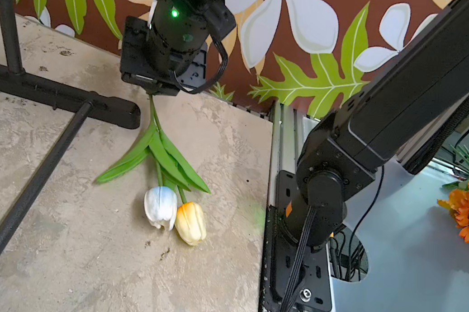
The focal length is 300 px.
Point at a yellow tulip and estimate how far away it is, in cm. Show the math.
Pixel: (189, 217)
Opposite edges: (186, 203), (193, 245)
Apparent size = sqrt((193 - 186)^2 + (245 - 203)^2) = 43 px
True size: about 4.6 cm
Distance = focal length * true size / apparent size = 300 * 4.6 / 43 = 32.1 cm
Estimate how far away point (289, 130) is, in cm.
57.8
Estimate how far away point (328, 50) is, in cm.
54.9
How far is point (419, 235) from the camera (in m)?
0.50
